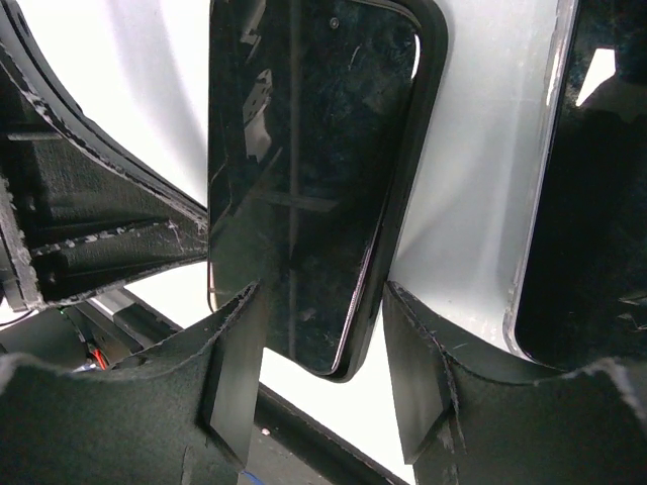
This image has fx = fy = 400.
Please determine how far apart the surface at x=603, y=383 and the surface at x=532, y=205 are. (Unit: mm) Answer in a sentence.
Going straight from the surface at x=603, y=383 to the surface at x=532, y=205 covers 85 millimeters.
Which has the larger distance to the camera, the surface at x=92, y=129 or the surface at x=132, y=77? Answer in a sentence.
Between the surface at x=92, y=129 and the surface at x=132, y=77, the more distant from the lens is the surface at x=132, y=77.
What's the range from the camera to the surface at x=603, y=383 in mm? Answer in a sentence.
The estimated depth of the surface at x=603, y=383 from the camera is 35 millimeters.
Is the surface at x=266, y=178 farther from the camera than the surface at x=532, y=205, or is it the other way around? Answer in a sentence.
From the camera's viewpoint, the farther of the surface at x=266, y=178 and the surface at x=532, y=205 is the surface at x=266, y=178.
